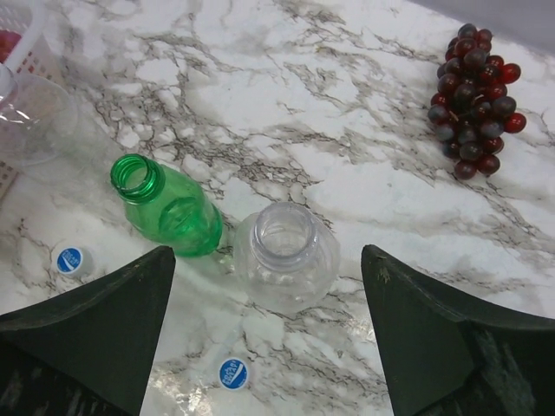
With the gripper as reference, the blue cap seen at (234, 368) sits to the left.
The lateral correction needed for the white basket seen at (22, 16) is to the left.
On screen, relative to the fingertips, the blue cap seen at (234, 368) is lower.
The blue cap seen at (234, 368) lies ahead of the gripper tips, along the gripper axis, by 6 millimeters.
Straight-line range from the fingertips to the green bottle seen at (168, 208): 114 millimeters.
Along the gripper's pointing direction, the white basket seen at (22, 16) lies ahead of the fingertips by 293 millimeters.
